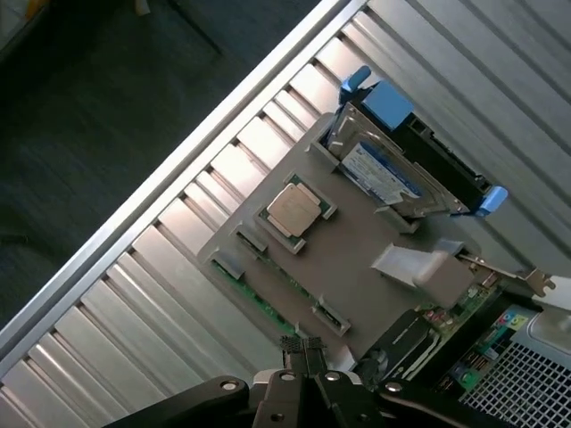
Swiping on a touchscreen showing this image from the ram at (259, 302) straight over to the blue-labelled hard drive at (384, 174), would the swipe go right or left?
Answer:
right
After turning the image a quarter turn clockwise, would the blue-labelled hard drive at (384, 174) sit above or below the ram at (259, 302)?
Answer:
below
